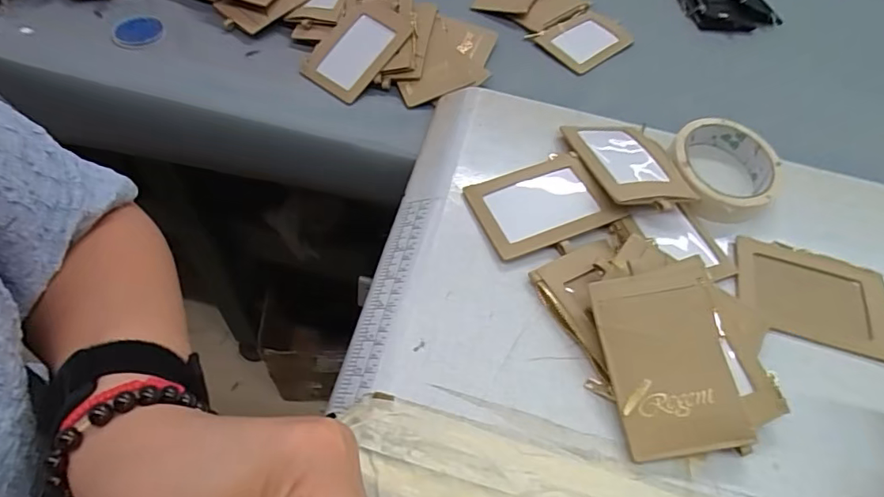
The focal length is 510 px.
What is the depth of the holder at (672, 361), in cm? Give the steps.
Edges: (645, 272), (695, 455)
True size ~ 12.0 cm
Size in pixels = sqrt((695 - 645)**2 + (455 - 272)**2) = 190 px
Depth = focal length * true size / size in pixels = 510 * 12.0 / 190 = 32.2 cm
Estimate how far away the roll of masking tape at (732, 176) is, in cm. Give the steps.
Edges: (675, 161), (780, 161)
True size ~ 9.0 cm
Size in pixels = 780 - 675 = 105 px
Depth = focal length * true size / size in pixels = 510 * 9.0 / 105 = 43.7 cm
